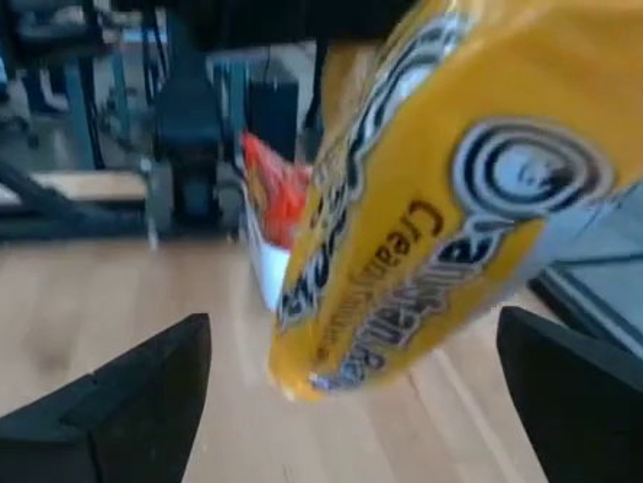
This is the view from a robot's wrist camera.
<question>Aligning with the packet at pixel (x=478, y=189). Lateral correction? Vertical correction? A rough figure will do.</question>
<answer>15 mm right / 41 mm up</answer>
